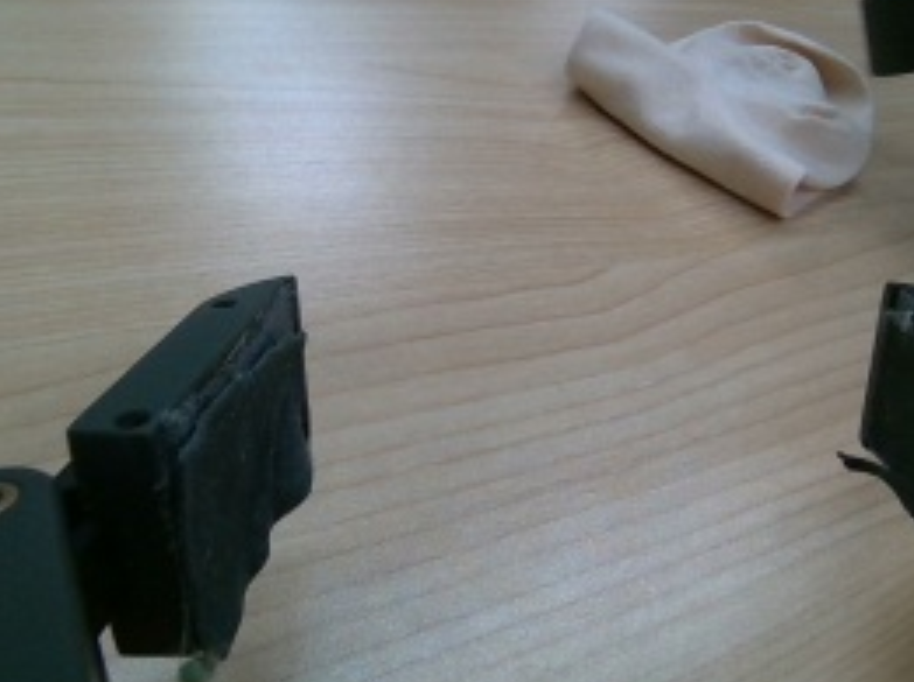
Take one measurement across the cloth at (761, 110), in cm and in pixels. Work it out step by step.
Physical size ≈ 9.9 cm
Opposite edges: (584, 22), (863, 161)
Size in pixels = √((863 - 584)² + (161 - 22)²) = 312 px
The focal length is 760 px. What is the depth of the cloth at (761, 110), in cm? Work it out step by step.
Distance from the camera = focal length · physical size / size in pixels = 760 · 9.9 / 312 = 24.1 cm
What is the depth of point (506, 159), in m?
0.210
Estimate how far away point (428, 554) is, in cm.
12.6
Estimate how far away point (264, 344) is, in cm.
8.3
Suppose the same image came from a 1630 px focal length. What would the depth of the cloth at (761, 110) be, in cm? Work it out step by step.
Distance from the camera = focal length · physical size / size in pixels = 1630 · 9.9 / 312 = 51.7 cm
